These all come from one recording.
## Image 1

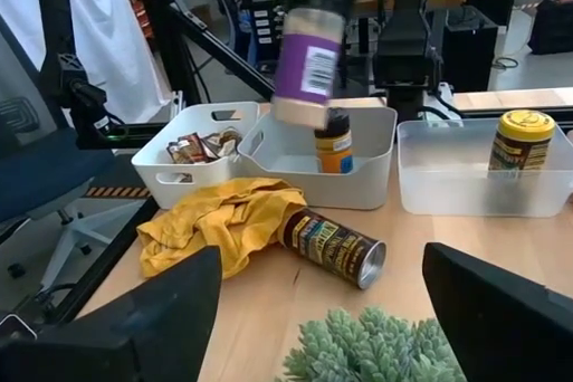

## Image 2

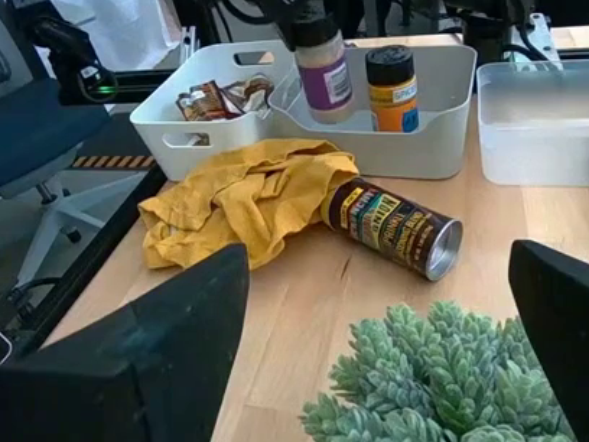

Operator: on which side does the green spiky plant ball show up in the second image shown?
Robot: right
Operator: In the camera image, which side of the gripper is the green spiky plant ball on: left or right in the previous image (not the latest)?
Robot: right
